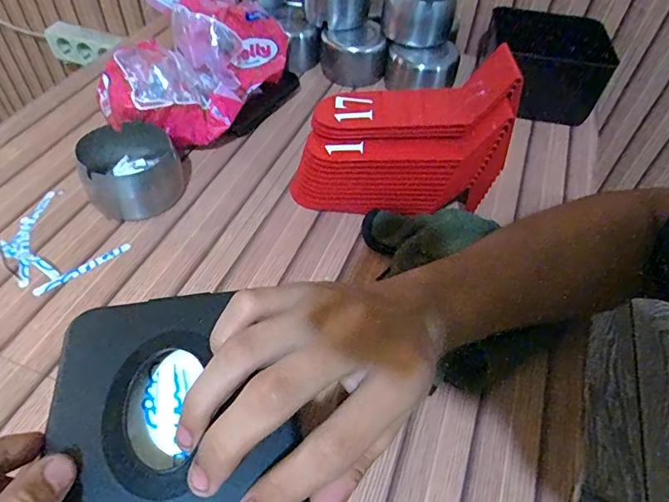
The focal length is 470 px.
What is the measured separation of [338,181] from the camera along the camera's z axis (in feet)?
1.358

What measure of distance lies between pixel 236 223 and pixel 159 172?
81mm

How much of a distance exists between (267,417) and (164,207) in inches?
11.89

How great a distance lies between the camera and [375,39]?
0.559 metres

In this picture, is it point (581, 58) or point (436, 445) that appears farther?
point (581, 58)

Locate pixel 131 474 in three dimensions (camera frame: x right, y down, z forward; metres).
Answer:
(-0.087, 0.096, 0.201)

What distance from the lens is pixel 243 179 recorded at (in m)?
0.457

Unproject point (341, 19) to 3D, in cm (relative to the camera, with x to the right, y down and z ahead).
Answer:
(0.9, -27.5, 56.0)

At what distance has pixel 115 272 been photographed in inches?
15.01

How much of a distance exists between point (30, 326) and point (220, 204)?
7.01 inches

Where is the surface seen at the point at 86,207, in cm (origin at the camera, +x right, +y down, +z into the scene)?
(-22.2, -3.9, 42.3)

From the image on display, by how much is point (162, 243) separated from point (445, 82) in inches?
14.01

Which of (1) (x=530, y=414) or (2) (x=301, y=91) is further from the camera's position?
(2) (x=301, y=91)

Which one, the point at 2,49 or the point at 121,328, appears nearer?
the point at 121,328

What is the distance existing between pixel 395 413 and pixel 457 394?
0.145 m

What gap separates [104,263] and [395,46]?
38.7 centimetres

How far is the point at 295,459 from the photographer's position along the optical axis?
0.605 ft

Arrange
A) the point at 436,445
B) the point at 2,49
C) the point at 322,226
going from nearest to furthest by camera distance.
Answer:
the point at 436,445 → the point at 322,226 → the point at 2,49

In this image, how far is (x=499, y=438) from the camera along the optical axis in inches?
12.22

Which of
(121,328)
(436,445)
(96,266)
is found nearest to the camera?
(121,328)

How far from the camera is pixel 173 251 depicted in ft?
1.322

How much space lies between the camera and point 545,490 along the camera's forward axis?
0.293 metres

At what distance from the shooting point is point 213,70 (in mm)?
494
